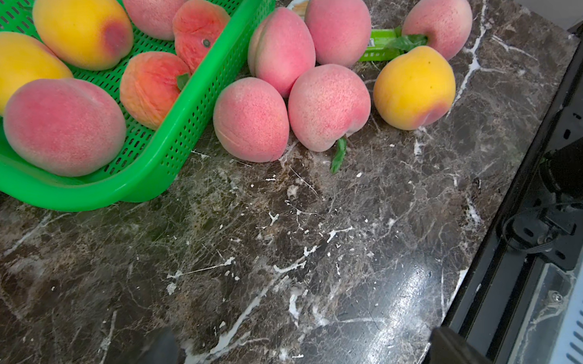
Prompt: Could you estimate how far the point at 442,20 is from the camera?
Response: 303 mm

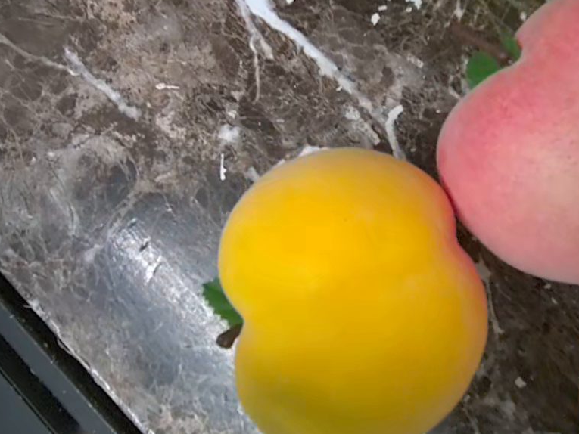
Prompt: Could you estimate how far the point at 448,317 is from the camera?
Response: 128 mm

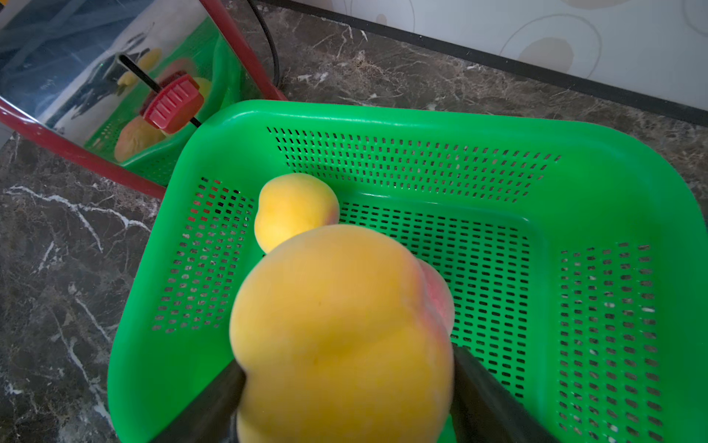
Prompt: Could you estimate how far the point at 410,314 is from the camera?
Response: 73 mm

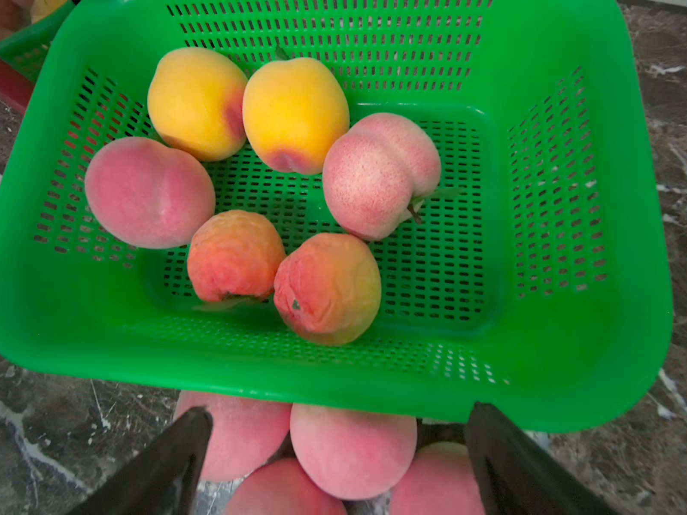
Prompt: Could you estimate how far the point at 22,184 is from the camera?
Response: 181 mm

